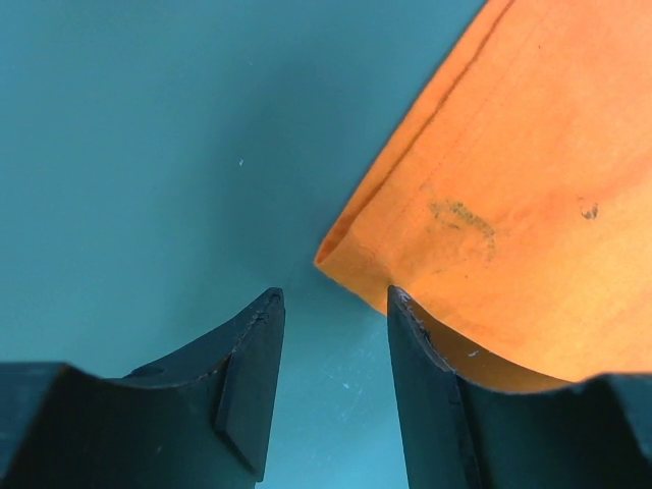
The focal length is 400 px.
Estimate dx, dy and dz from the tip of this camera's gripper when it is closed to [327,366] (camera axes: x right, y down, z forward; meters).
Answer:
(-0.003, 0.031, 0.015)

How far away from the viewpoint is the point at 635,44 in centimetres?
15.2

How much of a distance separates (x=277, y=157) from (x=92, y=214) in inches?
2.73

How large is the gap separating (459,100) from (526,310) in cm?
9.2

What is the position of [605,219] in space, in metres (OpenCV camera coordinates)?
(0.115, -0.011, 0.165)

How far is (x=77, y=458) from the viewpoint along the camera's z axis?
3.9 cm

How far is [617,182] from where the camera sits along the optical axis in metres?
0.162

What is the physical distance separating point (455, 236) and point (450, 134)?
39mm

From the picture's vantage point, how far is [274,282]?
154 mm

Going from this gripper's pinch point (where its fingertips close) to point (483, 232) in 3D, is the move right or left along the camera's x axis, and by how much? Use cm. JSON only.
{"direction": "right", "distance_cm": 6.0}

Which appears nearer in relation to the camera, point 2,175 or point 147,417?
point 147,417

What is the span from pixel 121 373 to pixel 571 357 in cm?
19.1

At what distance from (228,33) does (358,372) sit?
0.138m

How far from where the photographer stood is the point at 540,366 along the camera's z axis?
17.6 centimetres

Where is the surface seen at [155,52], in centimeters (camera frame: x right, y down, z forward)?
(-6.0, -6.5, 13.4)

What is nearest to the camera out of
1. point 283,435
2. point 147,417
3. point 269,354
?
point 147,417

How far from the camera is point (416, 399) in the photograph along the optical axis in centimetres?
9.3

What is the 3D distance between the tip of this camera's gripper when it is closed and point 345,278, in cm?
0.9

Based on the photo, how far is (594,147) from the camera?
15.8 centimetres

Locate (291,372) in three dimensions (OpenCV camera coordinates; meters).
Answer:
(-0.016, 0.052, 0.163)

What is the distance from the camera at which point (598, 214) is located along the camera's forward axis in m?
0.164

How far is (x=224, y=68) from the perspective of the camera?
137 millimetres

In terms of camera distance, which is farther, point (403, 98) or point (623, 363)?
point (623, 363)

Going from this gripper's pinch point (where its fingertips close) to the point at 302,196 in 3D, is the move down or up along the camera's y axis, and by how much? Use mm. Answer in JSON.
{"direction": "up", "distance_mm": 38}

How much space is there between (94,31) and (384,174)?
0.110 meters

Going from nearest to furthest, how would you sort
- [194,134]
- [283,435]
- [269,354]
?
[269,354] → [194,134] → [283,435]

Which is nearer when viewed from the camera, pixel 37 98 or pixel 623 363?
pixel 37 98
